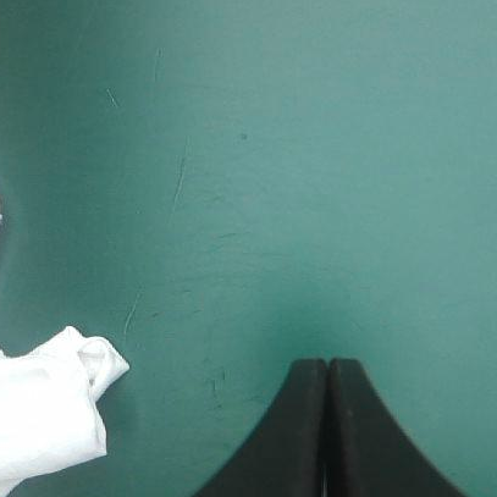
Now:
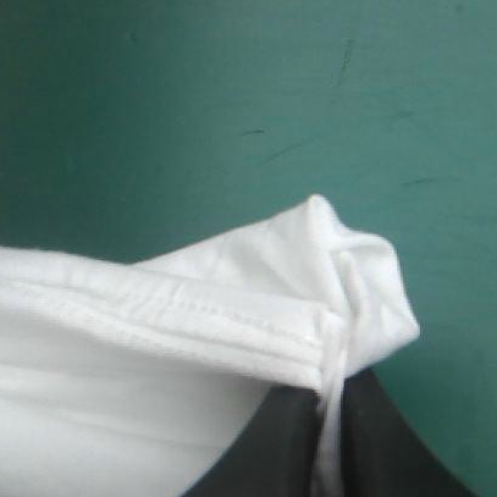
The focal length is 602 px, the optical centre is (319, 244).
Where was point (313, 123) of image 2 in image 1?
[169, 206]
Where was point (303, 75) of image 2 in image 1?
[163, 180]
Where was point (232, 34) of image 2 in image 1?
[122, 160]
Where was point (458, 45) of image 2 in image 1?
[250, 158]
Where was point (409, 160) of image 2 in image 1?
[224, 223]
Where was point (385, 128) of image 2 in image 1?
[210, 207]
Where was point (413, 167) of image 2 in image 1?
[227, 227]
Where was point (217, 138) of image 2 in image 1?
[115, 218]
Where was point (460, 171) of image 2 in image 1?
[254, 228]
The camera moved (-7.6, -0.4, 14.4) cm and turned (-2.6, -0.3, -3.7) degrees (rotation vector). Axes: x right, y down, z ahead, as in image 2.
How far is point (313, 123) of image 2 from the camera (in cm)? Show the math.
In image 1: (169, 206)
Lens distortion: small
Corrected for the turn = (169, 206) rotated by (2.6, 0.3, 3.7) degrees = (175, 169)
Shift in x = 175 - 313 = -138 px
Pixels from centre = 175 - 319 = -144 px
Depth = (focal length * move right - pixels from centre * move ahead) / shift = (602 * (-7.6) - (-144) * 14.4) / (-138) = (-4575.2 - (-2073.6)) / (-138) = -2501.6 / (-138) = 18.1 cm
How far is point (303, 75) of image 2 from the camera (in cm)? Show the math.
In image 1: (163, 180)
Lens distortion: small
Corrected for the turn = (163, 180) rotated by (2.6, 0.3, 3.7) degrees = (171, 142)
Shift in x = 171 - 303 = -132 px
Pixels from centre = 171 - 319 = -148 px
Depth = (focal length * move right - pixels from centre * move ahead) / shift = (602 * (-7.6) - (-148) * 14.4) / (-132) = (-4575.2 - (-2131.2)) / (-132) = -2444 / (-132) = 18.5 cm
